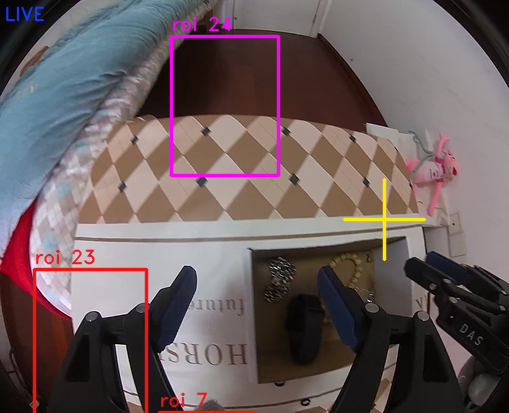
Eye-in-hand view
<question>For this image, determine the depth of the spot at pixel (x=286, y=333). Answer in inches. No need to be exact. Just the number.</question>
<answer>8</answer>
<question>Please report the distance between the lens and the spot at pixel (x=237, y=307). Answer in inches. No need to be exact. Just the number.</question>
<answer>8</answer>
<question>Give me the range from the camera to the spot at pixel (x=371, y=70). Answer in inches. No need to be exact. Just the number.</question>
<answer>32</answer>
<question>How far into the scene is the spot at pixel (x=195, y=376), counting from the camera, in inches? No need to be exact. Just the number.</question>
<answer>7</answer>
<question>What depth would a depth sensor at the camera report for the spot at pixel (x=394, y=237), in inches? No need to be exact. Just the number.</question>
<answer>7</answer>
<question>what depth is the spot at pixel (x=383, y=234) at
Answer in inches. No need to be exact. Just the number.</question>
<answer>10</answer>
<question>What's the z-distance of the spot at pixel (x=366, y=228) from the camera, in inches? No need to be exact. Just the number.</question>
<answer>10</answer>
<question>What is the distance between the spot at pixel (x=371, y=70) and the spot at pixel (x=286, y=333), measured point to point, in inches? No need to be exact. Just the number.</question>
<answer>56</answer>
